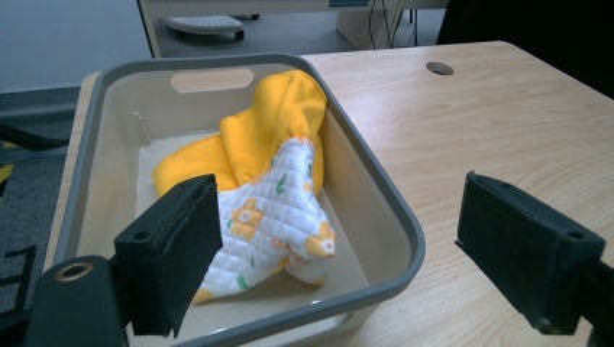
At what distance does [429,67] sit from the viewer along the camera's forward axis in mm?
546

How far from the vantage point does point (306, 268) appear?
20.4 centimetres

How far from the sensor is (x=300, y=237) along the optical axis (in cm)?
19.1

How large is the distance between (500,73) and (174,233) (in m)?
0.65

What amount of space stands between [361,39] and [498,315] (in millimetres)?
1900

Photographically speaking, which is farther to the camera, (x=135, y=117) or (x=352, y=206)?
(x=135, y=117)

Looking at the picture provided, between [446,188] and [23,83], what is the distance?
1.60m

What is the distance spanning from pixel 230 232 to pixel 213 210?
0.462ft

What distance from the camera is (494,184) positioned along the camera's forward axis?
85 mm

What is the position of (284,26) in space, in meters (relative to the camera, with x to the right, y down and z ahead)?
(-0.139, -0.964, 2.057)

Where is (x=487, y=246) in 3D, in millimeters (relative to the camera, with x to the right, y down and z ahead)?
(49, 20, 84)

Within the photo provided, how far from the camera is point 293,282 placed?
0.24m

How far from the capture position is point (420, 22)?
203.2 centimetres

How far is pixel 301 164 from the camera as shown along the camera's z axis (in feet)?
0.70

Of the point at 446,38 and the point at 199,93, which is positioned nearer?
the point at 199,93

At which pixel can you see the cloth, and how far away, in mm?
[268, 180], 232 mm

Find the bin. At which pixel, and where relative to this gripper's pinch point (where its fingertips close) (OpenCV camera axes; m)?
[377,210], offset (0.041, 0.020, 0.112)

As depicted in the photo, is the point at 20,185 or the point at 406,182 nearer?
the point at 406,182

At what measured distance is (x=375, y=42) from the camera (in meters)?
1.79
